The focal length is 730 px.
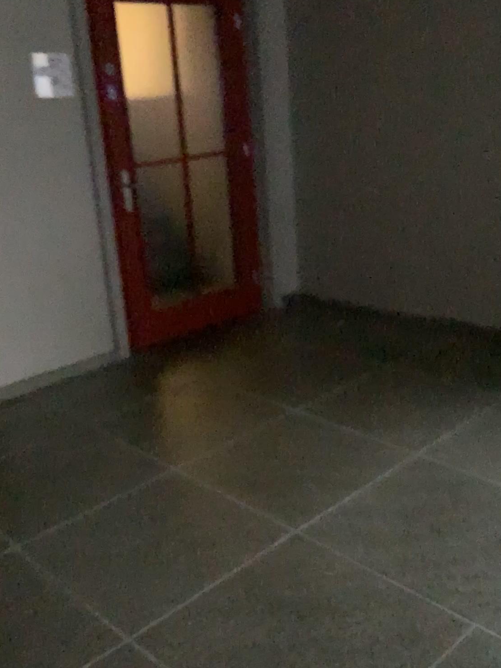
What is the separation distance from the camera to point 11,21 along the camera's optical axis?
11.5 ft

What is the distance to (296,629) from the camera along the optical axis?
2042mm

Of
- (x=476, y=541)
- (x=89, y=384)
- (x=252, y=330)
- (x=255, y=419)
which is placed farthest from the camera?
(x=252, y=330)

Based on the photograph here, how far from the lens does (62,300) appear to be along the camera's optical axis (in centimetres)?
400

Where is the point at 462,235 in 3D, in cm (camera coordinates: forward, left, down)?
(417, -122, -56)

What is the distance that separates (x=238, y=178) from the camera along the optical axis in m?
4.80

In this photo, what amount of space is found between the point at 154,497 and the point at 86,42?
246cm

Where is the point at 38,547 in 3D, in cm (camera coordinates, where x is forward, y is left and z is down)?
(250, 72, 73)

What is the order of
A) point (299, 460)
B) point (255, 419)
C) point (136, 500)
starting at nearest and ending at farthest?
point (136, 500)
point (299, 460)
point (255, 419)

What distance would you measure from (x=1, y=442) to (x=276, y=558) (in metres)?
1.55

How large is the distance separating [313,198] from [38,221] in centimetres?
195

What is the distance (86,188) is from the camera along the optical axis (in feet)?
13.1

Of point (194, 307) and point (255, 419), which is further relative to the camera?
point (194, 307)

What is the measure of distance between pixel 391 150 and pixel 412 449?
2.11 m

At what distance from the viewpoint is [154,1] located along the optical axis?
4.13 metres

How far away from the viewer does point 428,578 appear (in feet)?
7.27

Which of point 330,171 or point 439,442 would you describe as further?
point 330,171

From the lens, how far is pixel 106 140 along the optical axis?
13.2 feet

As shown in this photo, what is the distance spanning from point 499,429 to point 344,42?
258 cm

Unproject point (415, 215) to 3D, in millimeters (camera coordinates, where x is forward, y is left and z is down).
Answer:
(4380, -993, -715)

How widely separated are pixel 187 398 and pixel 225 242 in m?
1.64

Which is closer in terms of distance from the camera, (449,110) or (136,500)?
(136,500)

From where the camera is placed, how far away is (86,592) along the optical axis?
7.39 feet
